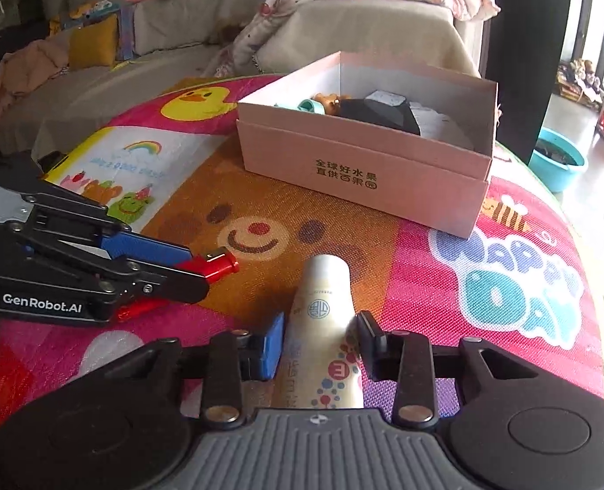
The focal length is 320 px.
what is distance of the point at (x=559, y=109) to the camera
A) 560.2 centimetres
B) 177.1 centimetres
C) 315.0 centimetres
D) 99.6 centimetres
B) 177.1 centimetres
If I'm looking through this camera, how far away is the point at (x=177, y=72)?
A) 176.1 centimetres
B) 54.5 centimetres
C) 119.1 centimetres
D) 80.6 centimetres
D) 80.6 centimetres
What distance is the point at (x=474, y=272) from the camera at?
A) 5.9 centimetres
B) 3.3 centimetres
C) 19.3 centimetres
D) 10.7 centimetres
C) 19.3 centimetres
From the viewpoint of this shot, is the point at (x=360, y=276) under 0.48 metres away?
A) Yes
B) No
A) Yes
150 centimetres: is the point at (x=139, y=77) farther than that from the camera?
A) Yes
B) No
B) No
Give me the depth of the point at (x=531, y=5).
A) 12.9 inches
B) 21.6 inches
B) 21.6 inches
